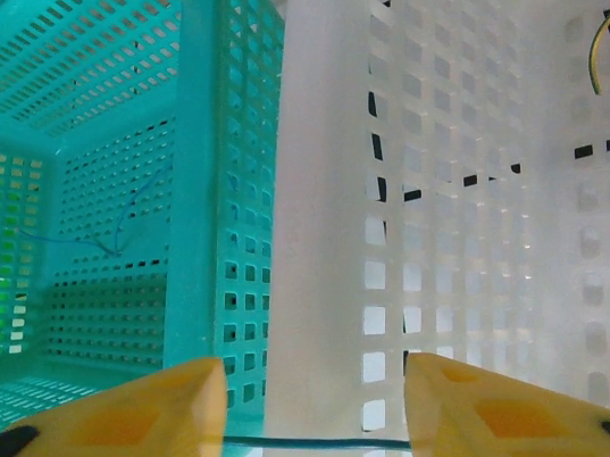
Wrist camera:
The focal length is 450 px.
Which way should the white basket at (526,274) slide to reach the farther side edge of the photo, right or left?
left
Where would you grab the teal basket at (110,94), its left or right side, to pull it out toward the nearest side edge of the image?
left
